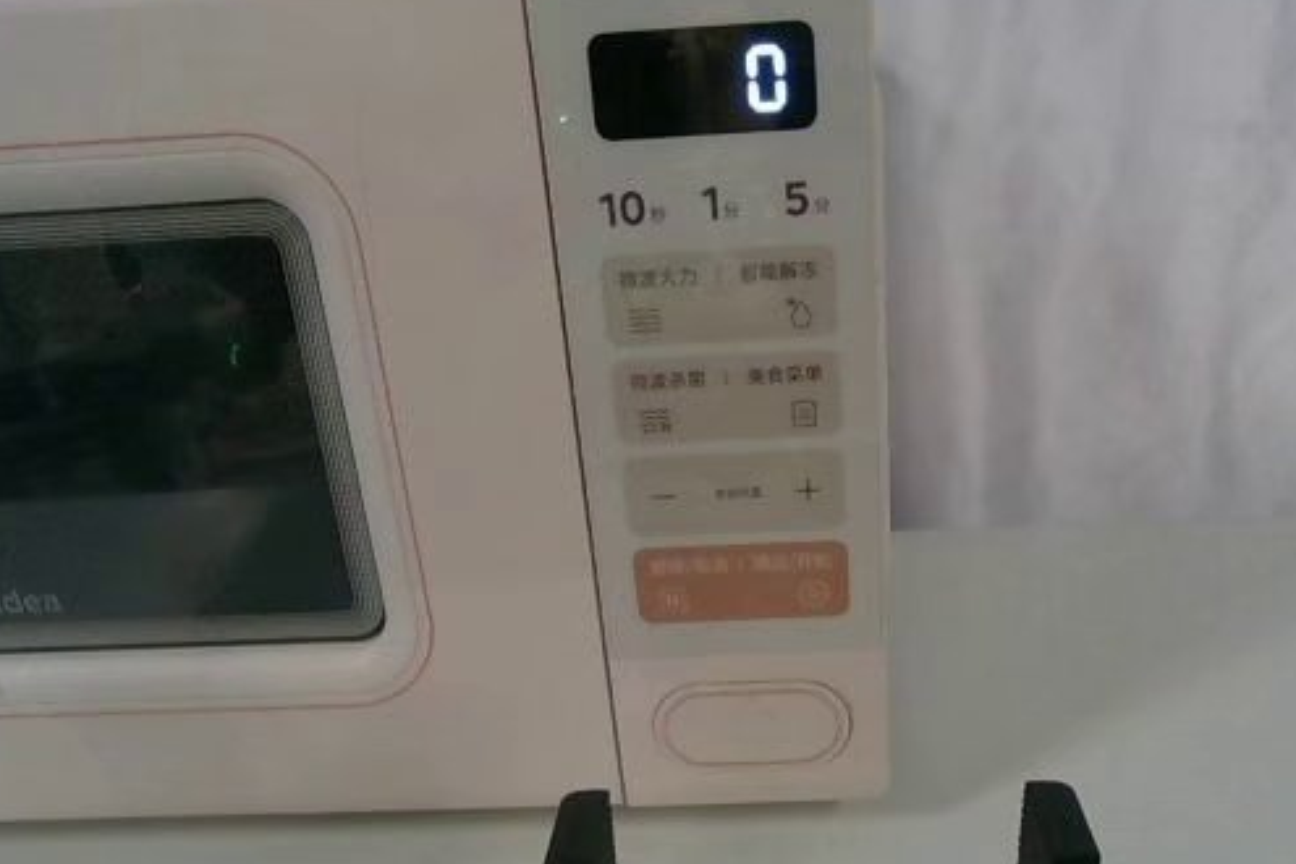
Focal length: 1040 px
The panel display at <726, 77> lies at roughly 24.0 centimeters from the camera.
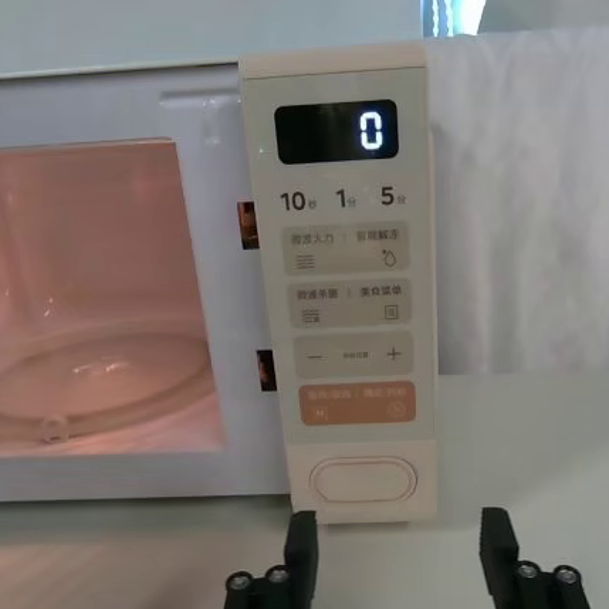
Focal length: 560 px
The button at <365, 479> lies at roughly 30.1 centimeters from the camera.
